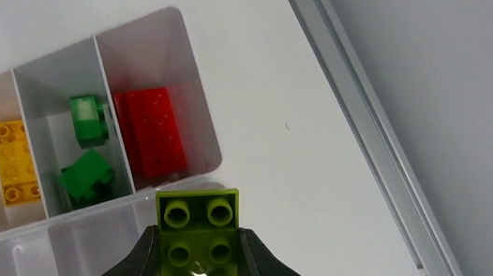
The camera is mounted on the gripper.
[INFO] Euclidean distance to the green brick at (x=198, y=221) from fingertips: 1.2 centimeters
